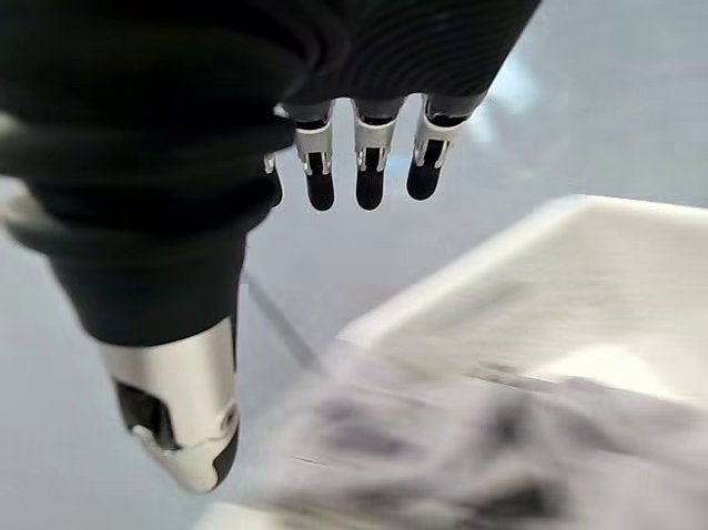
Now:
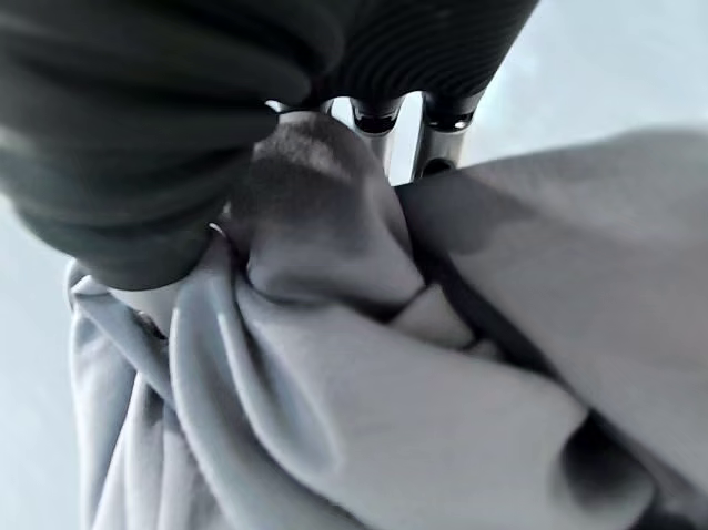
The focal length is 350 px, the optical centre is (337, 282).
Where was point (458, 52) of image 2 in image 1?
on the gripper
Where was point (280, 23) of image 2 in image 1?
on the gripper
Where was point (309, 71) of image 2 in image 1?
on the gripper
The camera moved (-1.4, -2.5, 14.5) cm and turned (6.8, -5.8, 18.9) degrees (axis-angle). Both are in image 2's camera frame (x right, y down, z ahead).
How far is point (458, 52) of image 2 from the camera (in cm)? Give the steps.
In image 1: it moves with the camera, so can't triangulate
Depth by eye ≈ 8.6 cm
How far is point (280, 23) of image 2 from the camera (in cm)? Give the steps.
In image 1: it moves with the camera, so can't triangulate
Depth by eye ≈ 5.3 cm
